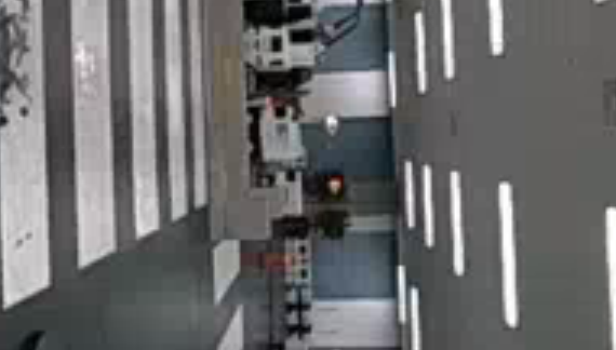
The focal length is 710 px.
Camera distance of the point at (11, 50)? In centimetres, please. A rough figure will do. 239 centimetres
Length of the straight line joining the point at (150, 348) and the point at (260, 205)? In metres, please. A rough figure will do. 2.60 metres
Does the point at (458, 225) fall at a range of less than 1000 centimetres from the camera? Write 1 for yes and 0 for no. 1
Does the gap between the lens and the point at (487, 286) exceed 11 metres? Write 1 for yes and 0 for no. 0
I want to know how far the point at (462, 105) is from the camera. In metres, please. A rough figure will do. 8.06 metres
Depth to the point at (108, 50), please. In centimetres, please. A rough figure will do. 352 centimetres
